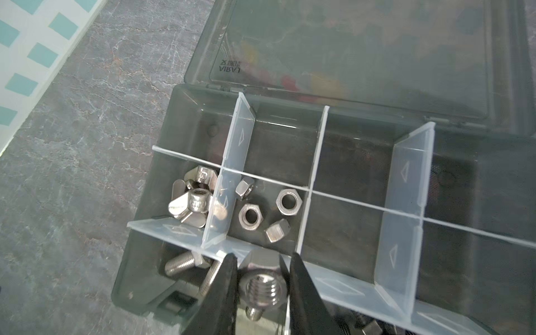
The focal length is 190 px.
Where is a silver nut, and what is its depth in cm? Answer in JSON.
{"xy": [250, 215], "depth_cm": 19.7}
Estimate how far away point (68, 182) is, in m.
0.25
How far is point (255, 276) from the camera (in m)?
0.07
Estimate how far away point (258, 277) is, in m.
0.07
